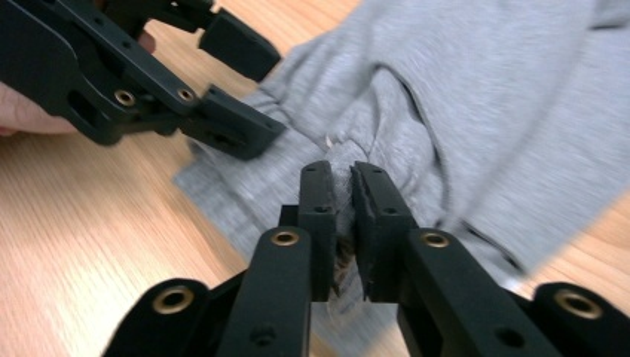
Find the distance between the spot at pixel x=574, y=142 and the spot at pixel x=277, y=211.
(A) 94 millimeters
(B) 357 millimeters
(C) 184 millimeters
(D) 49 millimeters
C
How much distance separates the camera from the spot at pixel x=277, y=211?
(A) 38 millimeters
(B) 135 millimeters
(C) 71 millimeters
B
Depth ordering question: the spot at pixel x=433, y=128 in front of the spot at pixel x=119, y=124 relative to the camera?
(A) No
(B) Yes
A
